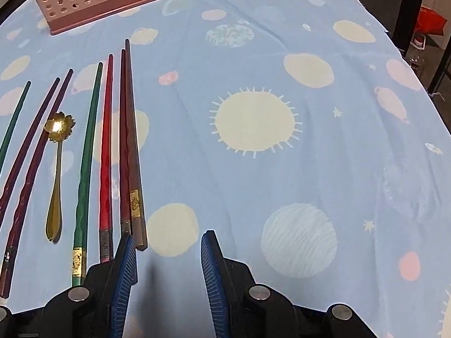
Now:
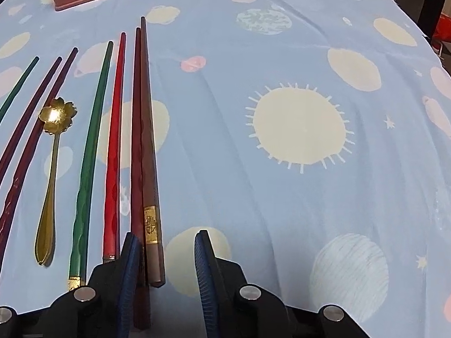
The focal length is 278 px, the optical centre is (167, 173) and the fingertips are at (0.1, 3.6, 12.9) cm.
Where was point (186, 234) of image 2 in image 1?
[162, 209]
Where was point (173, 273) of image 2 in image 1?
[154, 239]
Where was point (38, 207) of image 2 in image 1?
[47, 198]
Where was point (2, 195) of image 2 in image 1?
[17, 191]
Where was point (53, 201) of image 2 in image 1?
[59, 192]
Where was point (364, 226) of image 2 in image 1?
[310, 197]
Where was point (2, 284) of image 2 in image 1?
[18, 262]
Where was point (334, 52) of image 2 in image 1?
[290, 57]
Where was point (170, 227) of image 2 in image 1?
[150, 205]
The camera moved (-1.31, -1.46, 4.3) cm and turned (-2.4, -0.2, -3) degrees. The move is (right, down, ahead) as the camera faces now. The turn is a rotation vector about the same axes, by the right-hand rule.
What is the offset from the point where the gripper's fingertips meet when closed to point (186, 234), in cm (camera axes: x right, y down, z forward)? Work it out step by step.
Match in image 1: (162, 209)
Lens distortion: small
Without the rotation = (162, 209) rotated by (2.4, 0.2, 3) degrees = (161, 197)
Disparity in y = 197 - 234 = -37 px
Pixels from centre = 197 - 173 = 24 px
Depth = (focal length * move down - pixels from centre * move ahead) / disparity = (278 * (-1.46) - 24 * 4.3) / (-37) = (-405.88 - 103.2) / (-37) = -509.08 / (-37) = 13.8 cm
Right of the camera = (x - centre x) * depth / focal length = (186 - 167) * 13.8 / 278 = 0.9 cm
Down from the camera = (y - centre y) * depth / focal length = (234 - 173) * 13.8 / 278 = 3.0 cm
From the fingertips = (right, down, depth) - fingertips = (0.9, 3.0, 13.8) - (0.1, 3.6, 12.9) = (0.8, -0.6, 0.9) cm
Between the fingers? maybe
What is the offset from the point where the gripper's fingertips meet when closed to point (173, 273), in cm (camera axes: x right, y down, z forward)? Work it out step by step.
Match in image 1: (154, 239)
Lens distortion: small
Without the rotation = (154, 239) rotated by (2.4, 0.2, 3) degrees = (152, 226)
Disparity in y = 226 - 273 = -47 px
Pixels from centre = 226 - 173 = 53 px
Depth = (focal length * move down - pixels from centre * move ahead) / disparity = (278 * (-1.46) - 53 * 4.3) / (-47) = (-405.88 - 227.9) / (-47) = -633.78 / (-47) = 13.5 cm
Right of the camera: about 0.3 cm
Down from the camera: about 5.1 cm
From the fingertips = (right, down, depth) - fingertips = (0.3, 5.1, 13.5) - (0.1, 3.6, 12.9) = (0.2, 1.5, 0.6) cm
Between the fingers? maybe
